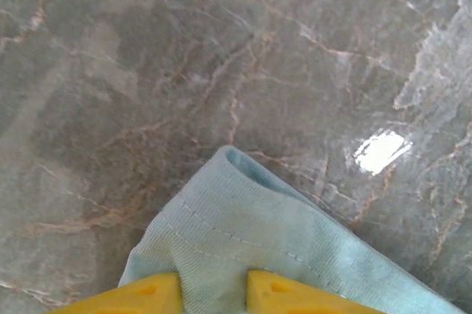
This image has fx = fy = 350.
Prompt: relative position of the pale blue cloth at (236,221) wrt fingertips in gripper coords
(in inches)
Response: 0.2 inches to the right, 0.8 inches up and 0.0 inches forward, relative to the hand.

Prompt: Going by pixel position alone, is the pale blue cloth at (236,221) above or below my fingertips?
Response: The pale blue cloth at (236,221) appears above the fingertips in the image.

